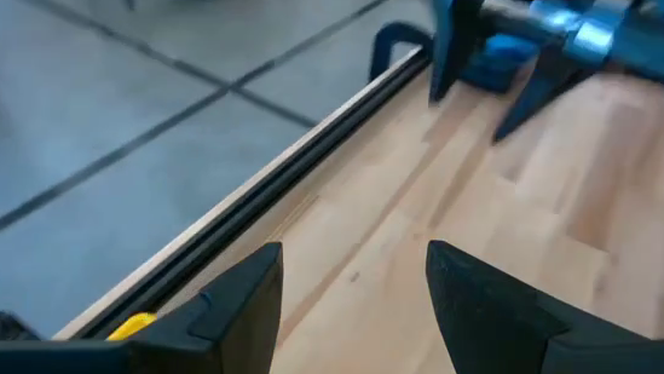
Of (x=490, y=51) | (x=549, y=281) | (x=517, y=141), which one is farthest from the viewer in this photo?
(x=490, y=51)

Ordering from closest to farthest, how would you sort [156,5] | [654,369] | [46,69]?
[654,369] → [46,69] → [156,5]

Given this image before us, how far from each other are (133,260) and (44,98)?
1391 millimetres

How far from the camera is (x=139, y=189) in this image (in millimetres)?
1656

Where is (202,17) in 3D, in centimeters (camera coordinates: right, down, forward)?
(-99.1, -129.3, 297.9)

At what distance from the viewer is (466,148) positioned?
461mm

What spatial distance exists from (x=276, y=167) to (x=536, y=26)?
0.847 ft

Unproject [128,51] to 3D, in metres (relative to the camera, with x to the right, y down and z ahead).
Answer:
(-1.350, -0.898, 2.569)

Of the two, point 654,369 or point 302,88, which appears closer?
point 654,369

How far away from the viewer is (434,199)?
0.400 meters

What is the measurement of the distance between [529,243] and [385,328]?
0.540 ft

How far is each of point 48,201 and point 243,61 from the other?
1394 millimetres

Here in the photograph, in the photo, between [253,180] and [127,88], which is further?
[127,88]

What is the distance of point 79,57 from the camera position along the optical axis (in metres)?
2.491

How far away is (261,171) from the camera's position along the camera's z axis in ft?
1.326

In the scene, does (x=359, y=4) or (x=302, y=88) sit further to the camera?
(x=359, y=4)

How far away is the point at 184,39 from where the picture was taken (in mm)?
2716

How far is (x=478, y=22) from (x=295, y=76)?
219.7cm

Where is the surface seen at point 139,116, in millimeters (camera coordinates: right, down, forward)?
(-1012, -368, 2037)

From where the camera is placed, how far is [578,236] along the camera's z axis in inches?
14.55

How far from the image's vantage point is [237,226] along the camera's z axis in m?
0.351

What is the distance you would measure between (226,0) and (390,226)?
3.421m

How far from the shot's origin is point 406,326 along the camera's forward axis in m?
0.300
